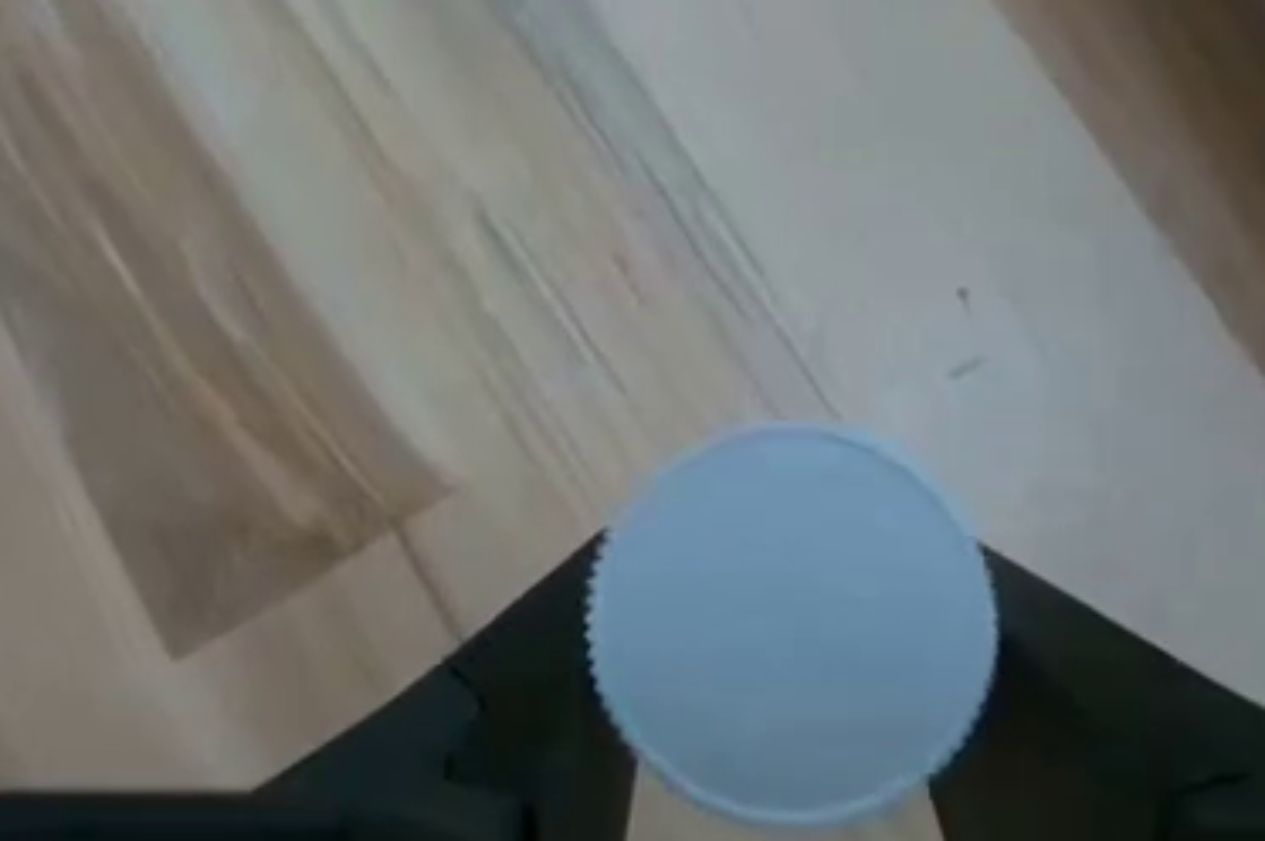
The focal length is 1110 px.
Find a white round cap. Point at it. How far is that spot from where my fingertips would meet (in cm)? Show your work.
Where the fingertips would meet: at (772, 571), depth ≈ 10.9 cm
White round cap: at (788, 581), depth ≈ 7.0 cm
Forward = object depth - fingertip depth = 7.0 - 10.9 = -3.9 cm
Right of the fingertips ≈ -0.3 cm
Down from the fingertips ≈ -0.6 cm
Straight-line distance = √(forward² + right² + down²) = √((-3.9)² + (-0.3)² + (-0.6)²) = 4.0 cm
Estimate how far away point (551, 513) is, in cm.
13.0
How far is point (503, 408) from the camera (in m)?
0.13
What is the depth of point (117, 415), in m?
0.14
